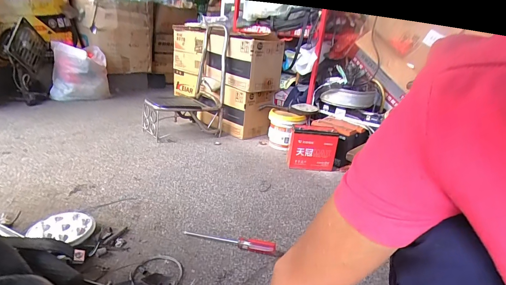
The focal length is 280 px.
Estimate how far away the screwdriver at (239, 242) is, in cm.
71.0
